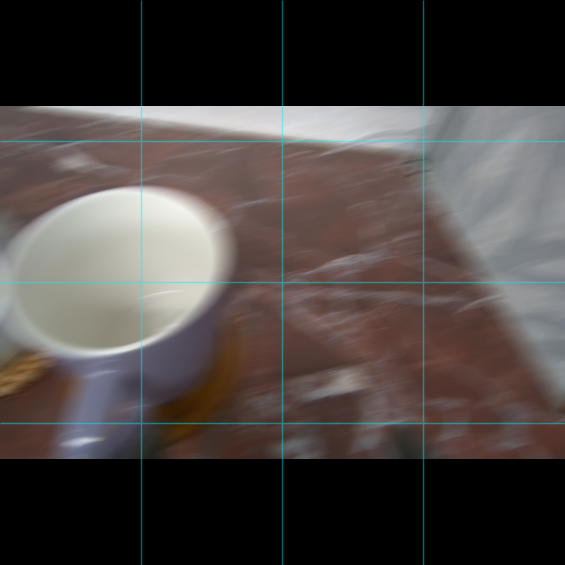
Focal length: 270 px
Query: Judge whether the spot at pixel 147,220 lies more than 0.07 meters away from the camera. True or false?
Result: True
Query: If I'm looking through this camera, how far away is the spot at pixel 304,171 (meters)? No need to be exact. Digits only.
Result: 0.35
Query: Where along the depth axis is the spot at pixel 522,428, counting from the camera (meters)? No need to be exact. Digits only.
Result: 0.21
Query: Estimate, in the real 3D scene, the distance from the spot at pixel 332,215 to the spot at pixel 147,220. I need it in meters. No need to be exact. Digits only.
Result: 0.21
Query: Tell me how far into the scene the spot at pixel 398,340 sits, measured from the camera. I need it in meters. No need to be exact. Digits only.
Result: 0.23
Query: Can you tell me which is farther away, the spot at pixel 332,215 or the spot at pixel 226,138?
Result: spot at pixel 226,138
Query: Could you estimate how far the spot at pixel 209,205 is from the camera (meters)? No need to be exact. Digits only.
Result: 0.29
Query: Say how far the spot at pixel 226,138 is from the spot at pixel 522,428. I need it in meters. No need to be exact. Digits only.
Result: 0.41
